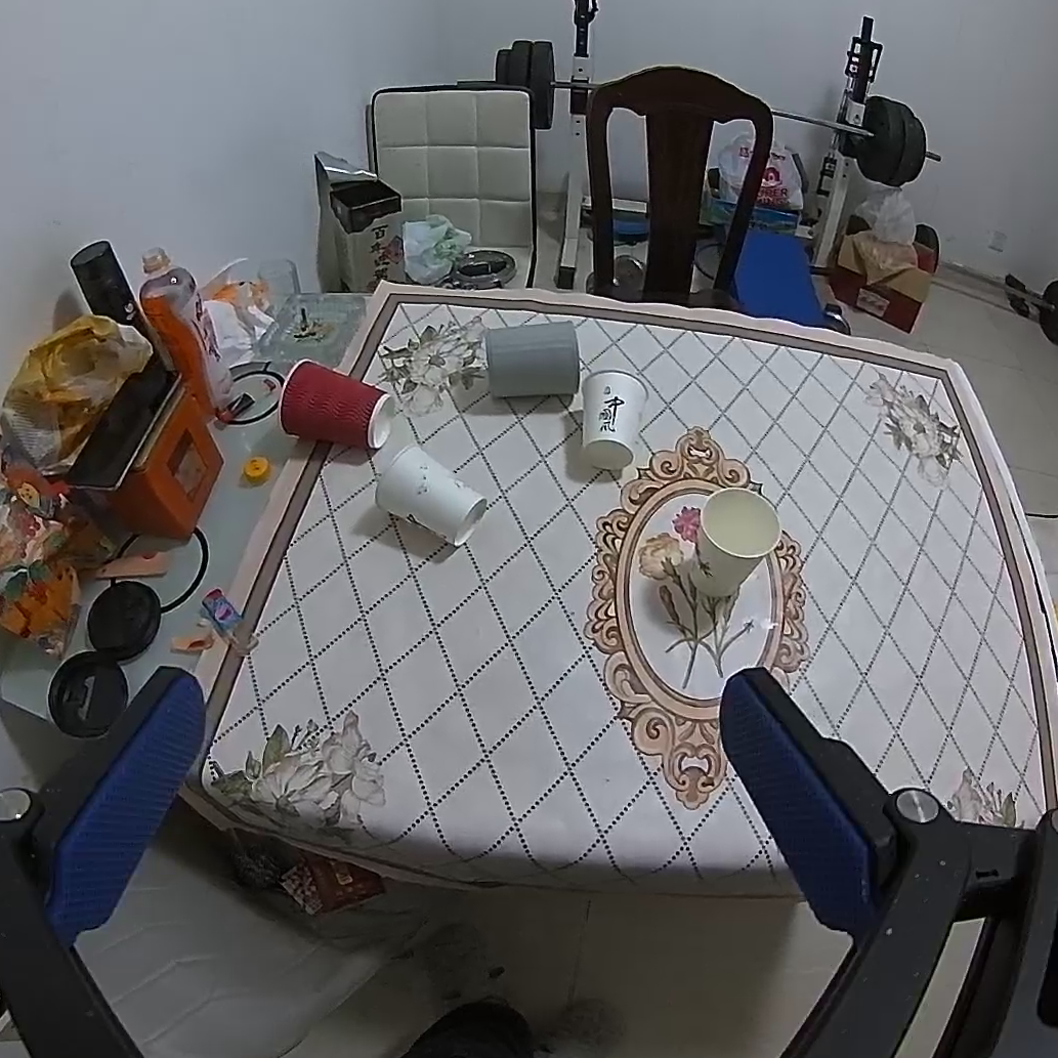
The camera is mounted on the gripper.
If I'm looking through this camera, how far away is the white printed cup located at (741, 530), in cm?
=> approximately 50.0 cm
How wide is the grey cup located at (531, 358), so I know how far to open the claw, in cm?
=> approximately 10.3 cm
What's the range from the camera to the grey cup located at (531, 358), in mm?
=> approximately 683 mm
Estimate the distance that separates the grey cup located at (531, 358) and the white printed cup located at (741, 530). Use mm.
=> approximately 302 mm
